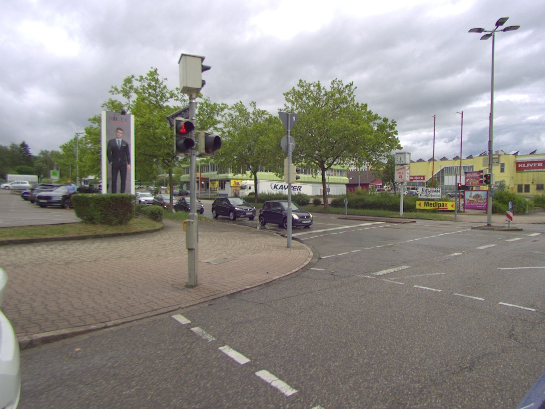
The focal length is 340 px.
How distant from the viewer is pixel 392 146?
96.2 feet

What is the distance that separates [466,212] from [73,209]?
3002 cm

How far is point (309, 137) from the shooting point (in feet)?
109

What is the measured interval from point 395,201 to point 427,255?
78.7 feet

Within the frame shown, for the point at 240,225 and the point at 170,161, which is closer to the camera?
the point at 240,225

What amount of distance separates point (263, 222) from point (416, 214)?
47.1 ft

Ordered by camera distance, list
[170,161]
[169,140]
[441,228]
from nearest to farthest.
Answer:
[441,228], [169,140], [170,161]

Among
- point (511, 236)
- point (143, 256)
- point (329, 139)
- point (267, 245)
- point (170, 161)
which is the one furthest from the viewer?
point (329, 139)

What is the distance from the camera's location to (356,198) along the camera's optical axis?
117 ft

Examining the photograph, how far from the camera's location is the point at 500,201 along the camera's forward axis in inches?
1210

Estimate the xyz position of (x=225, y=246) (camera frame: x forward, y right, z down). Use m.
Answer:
(10.91, -1.48, 1.31)

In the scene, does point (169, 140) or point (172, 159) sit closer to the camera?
point (169, 140)

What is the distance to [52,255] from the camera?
8036mm

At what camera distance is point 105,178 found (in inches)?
707

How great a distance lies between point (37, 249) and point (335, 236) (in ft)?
35.3

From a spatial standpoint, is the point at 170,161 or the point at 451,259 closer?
the point at 451,259

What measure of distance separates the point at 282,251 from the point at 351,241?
150 inches

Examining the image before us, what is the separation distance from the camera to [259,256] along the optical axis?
30.9ft

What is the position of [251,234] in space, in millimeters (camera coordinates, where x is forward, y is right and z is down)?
(15096, -906, 1288)

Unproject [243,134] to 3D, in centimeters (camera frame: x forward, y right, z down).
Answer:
(3716, -314, -739)

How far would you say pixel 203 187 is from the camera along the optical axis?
7436 centimetres

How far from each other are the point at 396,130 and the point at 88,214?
25889 mm

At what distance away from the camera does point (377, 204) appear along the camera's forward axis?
33.3 meters
